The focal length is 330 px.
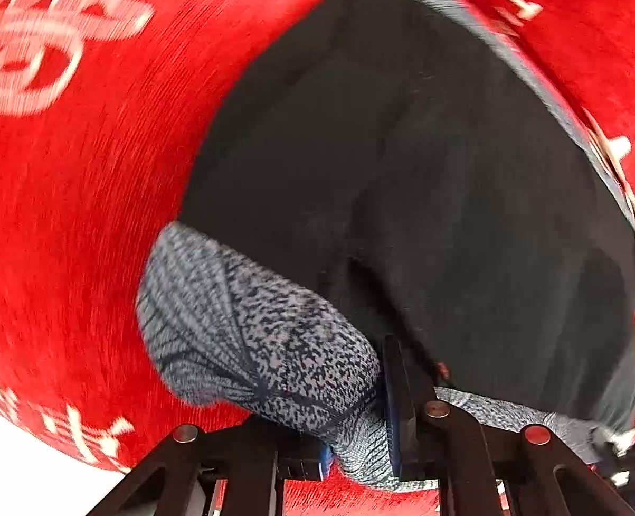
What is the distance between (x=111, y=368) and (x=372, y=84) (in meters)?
0.188

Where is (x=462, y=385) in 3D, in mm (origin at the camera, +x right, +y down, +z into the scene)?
(76, 69, 154)

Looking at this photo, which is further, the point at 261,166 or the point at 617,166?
the point at 617,166

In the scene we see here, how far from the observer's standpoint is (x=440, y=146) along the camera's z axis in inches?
6.42

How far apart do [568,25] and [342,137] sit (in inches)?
12.24

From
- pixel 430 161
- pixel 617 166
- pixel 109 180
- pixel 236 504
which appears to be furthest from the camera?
pixel 617 166

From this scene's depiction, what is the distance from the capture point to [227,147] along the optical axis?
134 mm

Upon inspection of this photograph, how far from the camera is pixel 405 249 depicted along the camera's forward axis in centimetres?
14.8

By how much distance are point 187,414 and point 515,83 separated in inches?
12.34

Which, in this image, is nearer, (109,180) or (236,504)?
(236,504)

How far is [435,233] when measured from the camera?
0.511 feet

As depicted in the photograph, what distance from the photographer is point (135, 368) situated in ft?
0.406

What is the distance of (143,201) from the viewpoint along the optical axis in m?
0.125

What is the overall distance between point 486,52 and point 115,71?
25.3cm

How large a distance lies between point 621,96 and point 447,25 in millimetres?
275

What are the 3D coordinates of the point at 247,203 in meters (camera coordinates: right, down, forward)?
(-0.029, -0.022, 0.133)

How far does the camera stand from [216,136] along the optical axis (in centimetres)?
13.4

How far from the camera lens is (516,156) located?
18.8 centimetres

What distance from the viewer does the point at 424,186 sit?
0.156m

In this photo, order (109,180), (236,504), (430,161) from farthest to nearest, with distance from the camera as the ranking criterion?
(430,161), (109,180), (236,504)

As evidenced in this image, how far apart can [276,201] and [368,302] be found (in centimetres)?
6.0

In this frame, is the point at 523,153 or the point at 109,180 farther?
the point at 523,153

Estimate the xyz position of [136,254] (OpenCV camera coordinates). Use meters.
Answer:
(-0.077, -0.002, 0.124)
